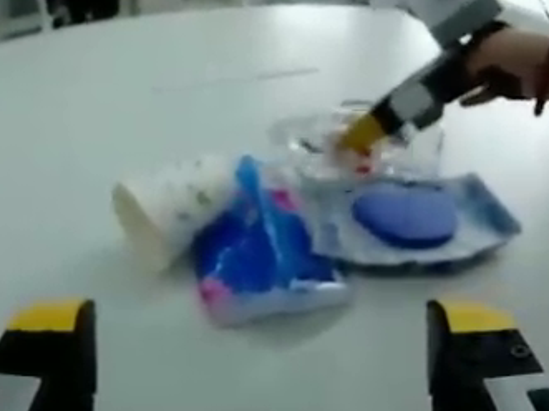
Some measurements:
Input: farther from camera: the blue disc at (408, 217) than the spot at pixel (330, 269)? Write 1 for yes and 0 for no.
Output: 1
Input: distance camera the blue packet at (262, 256)
(Unit: inches) A rough figure will do. Digits only.
Output: 10
Input: Give me the range from the camera to the desk at (130, 115). (Unit: inches) A rough figure will do. Digits only.
Output: 17
Input: Compute the norm of the vector from the cup at (171, 206) to the blue packet at (262, 256). (Unit: inches) A rough figure will do. Digits only.
Output: 3
